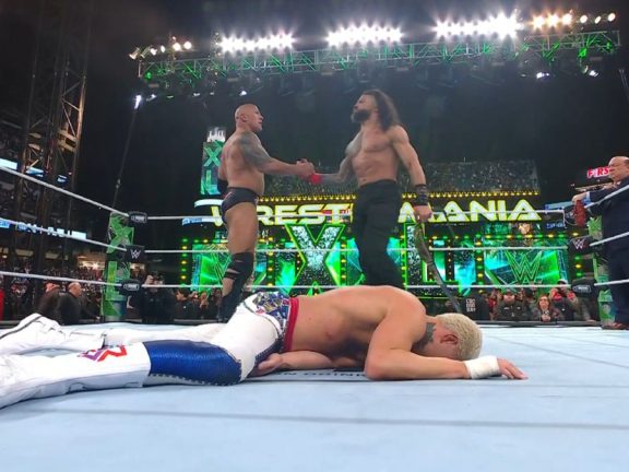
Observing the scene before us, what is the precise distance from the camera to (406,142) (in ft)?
8.89

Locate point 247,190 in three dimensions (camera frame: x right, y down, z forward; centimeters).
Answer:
(-41, -28, 284)

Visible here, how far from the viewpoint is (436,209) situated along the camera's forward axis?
41.0ft

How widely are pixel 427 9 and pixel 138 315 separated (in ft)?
22.9

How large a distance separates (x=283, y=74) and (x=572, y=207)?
23.7ft

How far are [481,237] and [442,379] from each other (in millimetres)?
11222

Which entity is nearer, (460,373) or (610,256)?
(460,373)

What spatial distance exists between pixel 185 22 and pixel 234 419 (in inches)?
366

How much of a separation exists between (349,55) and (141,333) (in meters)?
8.31

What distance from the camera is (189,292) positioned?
9803 mm

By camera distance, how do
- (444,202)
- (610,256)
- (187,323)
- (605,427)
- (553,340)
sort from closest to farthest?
1. (605,427)
2. (553,340)
3. (610,256)
4. (187,323)
5. (444,202)

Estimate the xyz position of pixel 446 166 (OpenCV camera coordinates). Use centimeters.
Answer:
(369, -194, 1284)

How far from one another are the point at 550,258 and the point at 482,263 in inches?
64.7

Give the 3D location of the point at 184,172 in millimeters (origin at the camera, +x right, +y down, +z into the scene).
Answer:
(-3805, -1871, 13703)

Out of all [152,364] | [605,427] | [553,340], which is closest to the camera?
[605,427]

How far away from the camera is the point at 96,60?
30.5 feet

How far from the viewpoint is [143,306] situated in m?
4.98

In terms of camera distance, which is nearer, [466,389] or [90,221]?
[466,389]

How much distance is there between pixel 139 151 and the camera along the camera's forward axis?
1283 cm

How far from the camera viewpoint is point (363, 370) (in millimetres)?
1574

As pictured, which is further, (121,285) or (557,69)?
(557,69)

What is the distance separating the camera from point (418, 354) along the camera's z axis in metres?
1.41

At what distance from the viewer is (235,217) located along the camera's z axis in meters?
2.80
